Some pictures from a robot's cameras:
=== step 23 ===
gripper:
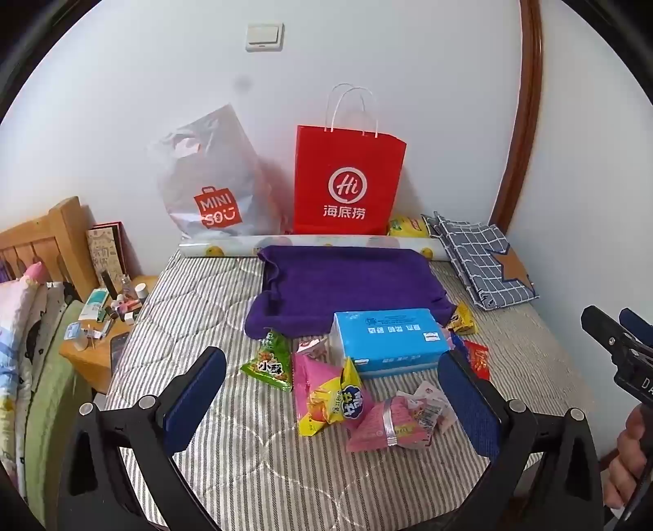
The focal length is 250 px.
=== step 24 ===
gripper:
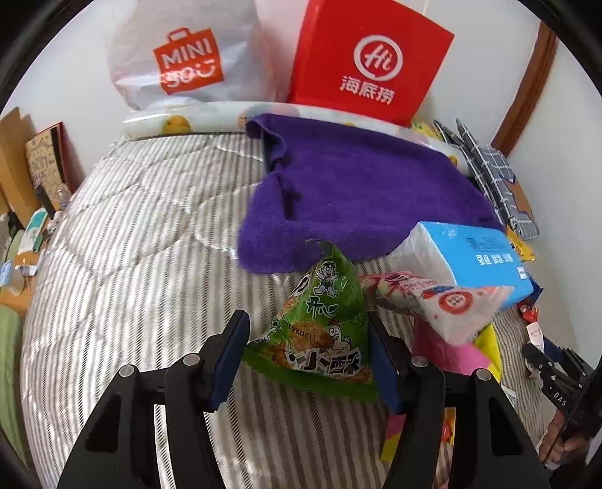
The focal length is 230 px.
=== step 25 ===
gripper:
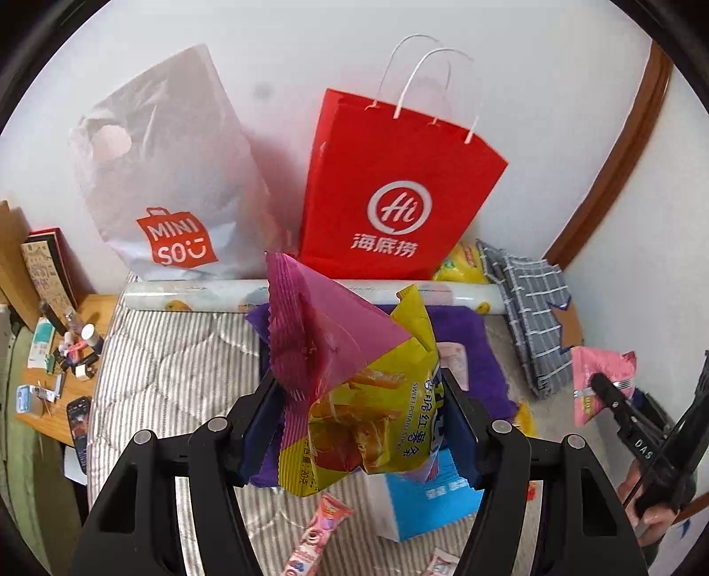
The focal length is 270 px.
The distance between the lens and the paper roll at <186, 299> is 30.0 centimetres.
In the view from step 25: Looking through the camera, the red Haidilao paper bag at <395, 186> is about 30.9 centimetres away.
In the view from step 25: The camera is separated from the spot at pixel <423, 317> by 10.6 centimetres.
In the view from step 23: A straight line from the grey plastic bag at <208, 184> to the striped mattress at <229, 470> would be 47.6 centimetres long.
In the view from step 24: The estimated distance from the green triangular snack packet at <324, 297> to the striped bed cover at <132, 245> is 16.7 centimetres.
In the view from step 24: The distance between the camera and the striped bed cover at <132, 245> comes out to 15.4 centimetres.
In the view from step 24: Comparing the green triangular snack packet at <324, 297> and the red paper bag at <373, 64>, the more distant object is the red paper bag.
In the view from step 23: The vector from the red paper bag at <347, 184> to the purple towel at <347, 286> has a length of 22.2 centimetres.
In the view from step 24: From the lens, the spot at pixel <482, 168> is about 35.1 centimetres away.
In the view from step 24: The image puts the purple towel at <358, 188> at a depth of 25.5 centimetres.
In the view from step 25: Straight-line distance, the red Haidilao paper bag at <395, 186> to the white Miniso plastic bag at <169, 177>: 25.2 centimetres.
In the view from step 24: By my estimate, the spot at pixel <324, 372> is 9.4 centimetres from the camera.
